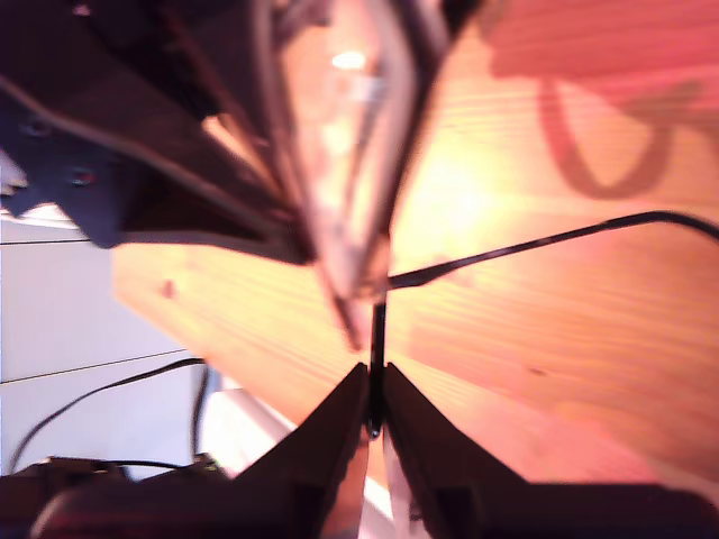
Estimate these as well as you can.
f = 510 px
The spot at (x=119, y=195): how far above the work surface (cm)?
16.1 centimeters
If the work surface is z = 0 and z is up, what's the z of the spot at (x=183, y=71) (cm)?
14.8 centimeters
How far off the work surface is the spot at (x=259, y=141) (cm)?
15.5 centimeters
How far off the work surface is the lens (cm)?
20.3 centimeters
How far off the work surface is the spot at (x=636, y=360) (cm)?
0.0 centimeters
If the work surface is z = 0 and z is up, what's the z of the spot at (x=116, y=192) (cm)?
16.2 centimeters
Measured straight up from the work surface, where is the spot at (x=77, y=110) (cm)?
17.7 centimeters
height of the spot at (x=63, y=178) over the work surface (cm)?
17.4 centimeters
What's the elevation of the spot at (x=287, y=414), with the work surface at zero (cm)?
0.0 centimeters
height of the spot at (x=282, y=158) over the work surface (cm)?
15.3 centimeters
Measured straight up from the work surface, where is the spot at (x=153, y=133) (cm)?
16.8 centimeters
